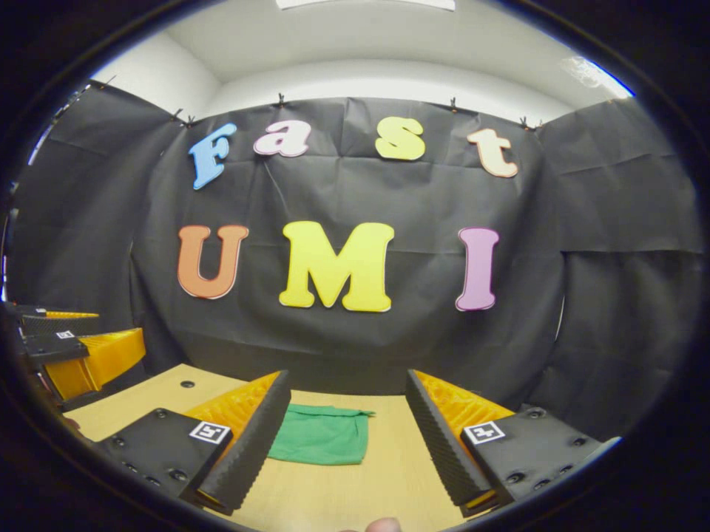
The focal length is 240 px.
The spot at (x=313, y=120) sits 812 mm from the camera.
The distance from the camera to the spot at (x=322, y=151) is 794 mm.
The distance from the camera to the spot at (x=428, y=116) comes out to 819 mm.
